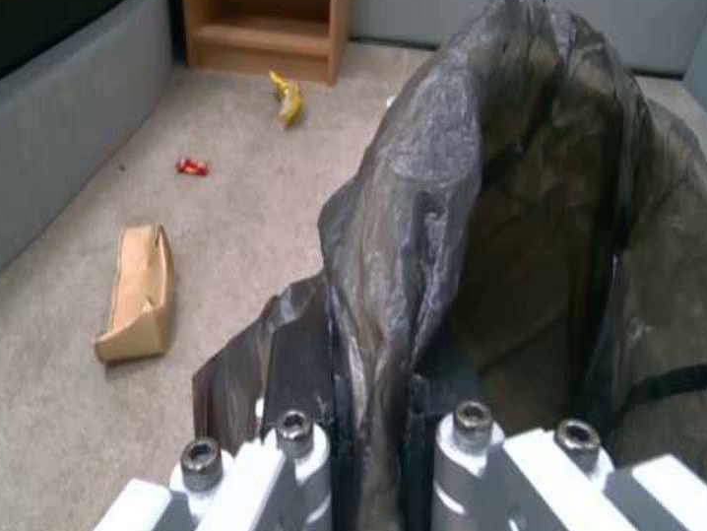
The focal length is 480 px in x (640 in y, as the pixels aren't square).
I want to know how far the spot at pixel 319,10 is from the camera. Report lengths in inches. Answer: About 57.3 in.
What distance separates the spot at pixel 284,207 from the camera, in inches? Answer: That's 35.0 in.
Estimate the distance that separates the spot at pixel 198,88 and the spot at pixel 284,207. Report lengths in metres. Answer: 0.488 m
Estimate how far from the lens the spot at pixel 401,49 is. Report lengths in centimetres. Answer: Somewhere near 151.4 cm.
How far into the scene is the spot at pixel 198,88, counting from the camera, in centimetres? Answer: Its depth is about 120.9 cm.
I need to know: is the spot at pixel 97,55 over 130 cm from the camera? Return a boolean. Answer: False
